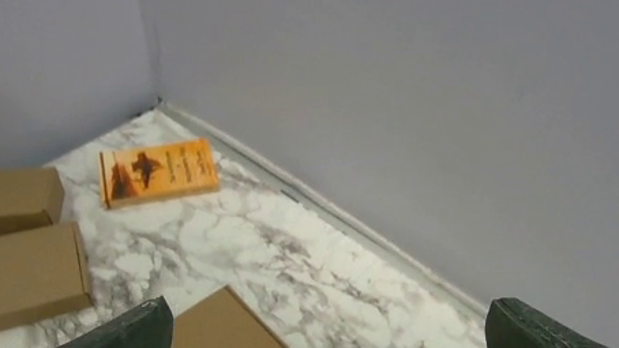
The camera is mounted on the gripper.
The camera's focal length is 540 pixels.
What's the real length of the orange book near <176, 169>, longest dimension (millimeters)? 171 mm
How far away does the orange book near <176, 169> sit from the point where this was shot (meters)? 0.857 m
